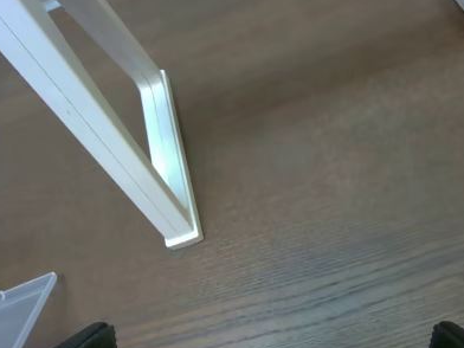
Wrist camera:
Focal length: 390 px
Measured along the approach axis, the fingertips are short of the white stand at <8, 14> by 9 cm.
For the fingers to line up with the white stand at <8, 14>, the hand should shift 10 cm left.
In the wrist view, the vertical jog that puts the tool tip in line with the white stand at <8, 14> is 7 cm up.
